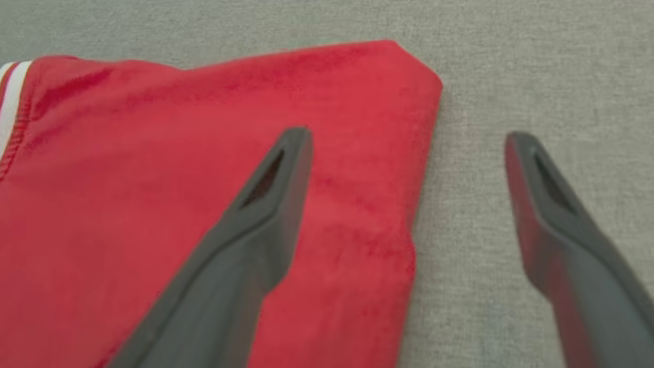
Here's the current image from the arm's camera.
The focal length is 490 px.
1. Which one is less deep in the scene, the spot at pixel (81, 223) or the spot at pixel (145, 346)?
The spot at pixel (145, 346).
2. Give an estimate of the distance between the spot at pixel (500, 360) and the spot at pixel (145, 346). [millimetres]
About 131 millimetres.
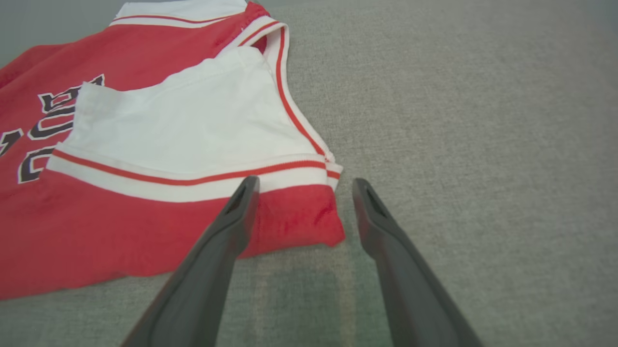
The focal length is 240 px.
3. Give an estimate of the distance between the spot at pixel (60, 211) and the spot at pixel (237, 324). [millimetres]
About 117 millimetres.
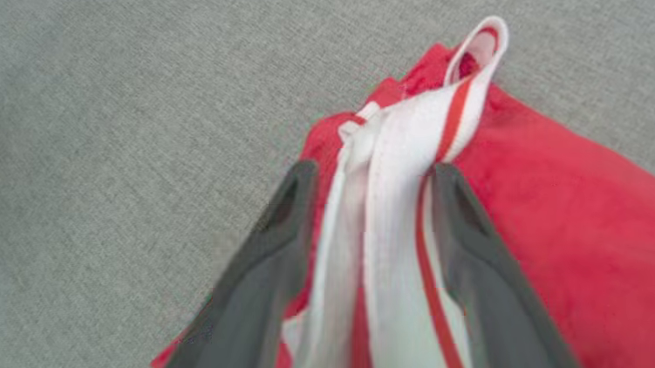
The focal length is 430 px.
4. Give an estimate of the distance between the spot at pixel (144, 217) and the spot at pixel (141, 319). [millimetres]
About 40 millimetres.
